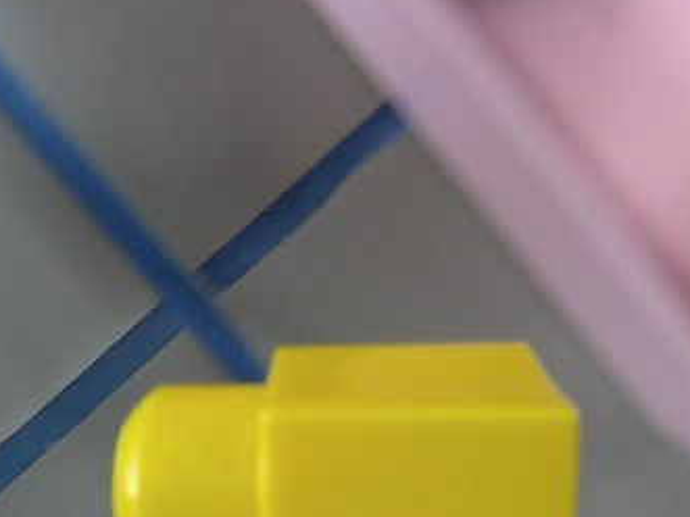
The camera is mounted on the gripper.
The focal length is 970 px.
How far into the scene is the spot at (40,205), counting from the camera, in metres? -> 0.271m
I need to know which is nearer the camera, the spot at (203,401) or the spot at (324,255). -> the spot at (203,401)
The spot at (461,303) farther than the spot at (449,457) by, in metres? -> 0.162m
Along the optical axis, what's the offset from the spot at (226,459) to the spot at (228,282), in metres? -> 0.146m
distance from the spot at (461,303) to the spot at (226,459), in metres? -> 0.161m
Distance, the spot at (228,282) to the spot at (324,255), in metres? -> 0.029m
